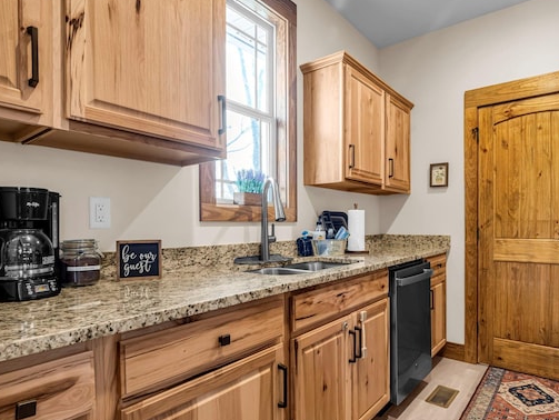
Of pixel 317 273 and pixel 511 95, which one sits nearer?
pixel 317 273

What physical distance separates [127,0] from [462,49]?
2745 mm

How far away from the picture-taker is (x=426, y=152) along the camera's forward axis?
3.11 m

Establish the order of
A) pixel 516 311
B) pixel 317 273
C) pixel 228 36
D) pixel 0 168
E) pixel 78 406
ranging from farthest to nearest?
pixel 516 311 > pixel 228 36 > pixel 317 273 > pixel 0 168 > pixel 78 406

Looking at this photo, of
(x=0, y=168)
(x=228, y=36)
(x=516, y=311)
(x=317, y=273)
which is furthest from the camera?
(x=516, y=311)

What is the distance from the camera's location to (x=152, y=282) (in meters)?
1.42

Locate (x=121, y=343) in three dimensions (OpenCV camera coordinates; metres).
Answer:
(-0.37, 0.32, 0.85)

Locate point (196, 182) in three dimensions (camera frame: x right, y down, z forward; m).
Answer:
(-0.40, -0.13, 1.80)

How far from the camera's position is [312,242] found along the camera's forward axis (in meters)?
2.34

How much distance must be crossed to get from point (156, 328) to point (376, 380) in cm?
137

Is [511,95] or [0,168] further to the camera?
[511,95]

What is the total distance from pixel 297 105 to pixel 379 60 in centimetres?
150

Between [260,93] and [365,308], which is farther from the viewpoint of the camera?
[260,93]

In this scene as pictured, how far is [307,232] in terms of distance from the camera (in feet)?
7.76

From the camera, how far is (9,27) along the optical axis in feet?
3.25

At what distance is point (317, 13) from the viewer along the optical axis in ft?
8.85

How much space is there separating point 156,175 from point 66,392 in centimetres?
104

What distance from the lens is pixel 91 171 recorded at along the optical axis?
1.44 meters

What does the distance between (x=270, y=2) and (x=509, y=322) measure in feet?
9.37

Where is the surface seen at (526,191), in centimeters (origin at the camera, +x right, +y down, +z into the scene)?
(188, -14, 261)

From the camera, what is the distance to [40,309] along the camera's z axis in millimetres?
943

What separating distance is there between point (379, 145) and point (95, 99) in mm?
2059

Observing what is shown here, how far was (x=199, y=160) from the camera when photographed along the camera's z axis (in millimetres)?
1633
